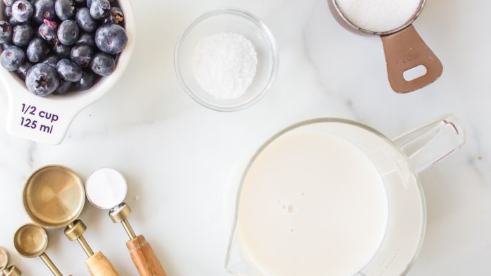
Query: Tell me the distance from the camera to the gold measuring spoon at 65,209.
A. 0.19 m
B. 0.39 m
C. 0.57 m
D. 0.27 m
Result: C. 0.57 m
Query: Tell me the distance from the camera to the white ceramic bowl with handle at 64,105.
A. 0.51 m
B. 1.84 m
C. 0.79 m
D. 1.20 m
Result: A. 0.51 m
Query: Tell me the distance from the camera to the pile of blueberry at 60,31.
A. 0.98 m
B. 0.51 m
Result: B. 0.51 m
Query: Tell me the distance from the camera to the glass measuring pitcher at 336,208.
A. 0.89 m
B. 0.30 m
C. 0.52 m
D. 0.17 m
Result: C. 0.52 m
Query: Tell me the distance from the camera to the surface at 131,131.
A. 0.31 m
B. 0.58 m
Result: B. 0.58 m
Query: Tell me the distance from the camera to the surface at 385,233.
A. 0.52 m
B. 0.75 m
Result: A. 0.52 m
